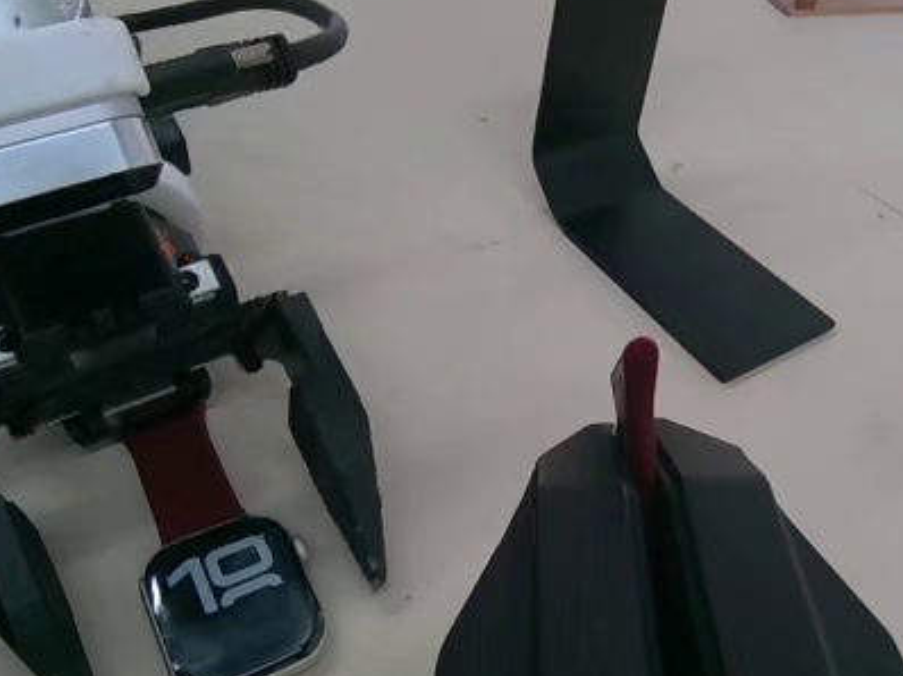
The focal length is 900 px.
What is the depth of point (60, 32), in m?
0.157
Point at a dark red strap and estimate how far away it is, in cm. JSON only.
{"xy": [189, 493], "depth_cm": 21.9}
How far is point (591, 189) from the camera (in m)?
0.334
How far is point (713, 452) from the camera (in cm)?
8.4
